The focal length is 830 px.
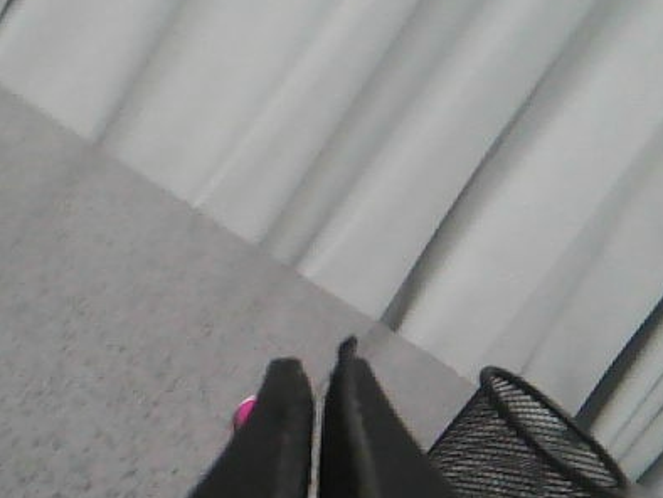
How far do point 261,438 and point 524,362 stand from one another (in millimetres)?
730

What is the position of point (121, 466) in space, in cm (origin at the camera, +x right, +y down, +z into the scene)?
(-8.5, 8.8, 34.5)

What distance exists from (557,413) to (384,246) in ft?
0.954

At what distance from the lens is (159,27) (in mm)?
627

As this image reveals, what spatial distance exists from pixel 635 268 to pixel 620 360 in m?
0.105

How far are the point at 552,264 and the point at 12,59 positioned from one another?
0.479 m

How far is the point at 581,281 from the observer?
80.9 cm

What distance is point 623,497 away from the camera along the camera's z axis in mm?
403

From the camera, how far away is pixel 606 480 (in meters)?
0.433

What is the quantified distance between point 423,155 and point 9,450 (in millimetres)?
457

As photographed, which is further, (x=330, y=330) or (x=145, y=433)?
(x=330, y=330)

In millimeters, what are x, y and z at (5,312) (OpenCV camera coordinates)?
(-147, 28, 379)

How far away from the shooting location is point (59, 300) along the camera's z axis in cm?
41.8

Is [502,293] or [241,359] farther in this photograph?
[502,293]

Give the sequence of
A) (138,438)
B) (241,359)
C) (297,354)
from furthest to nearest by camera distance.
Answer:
(297,354)
(241,359)
(138,438)

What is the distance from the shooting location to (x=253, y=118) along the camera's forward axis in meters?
0.666

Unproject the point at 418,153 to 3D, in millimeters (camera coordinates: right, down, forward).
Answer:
(73, -80, 693)

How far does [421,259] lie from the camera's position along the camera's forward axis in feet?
2.520

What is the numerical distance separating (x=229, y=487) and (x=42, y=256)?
1.283 feet

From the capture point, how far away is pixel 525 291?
74.9cm

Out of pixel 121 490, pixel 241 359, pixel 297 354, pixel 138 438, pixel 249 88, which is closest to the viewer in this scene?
pixel 121 490

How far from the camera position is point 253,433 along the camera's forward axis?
0.091 metres
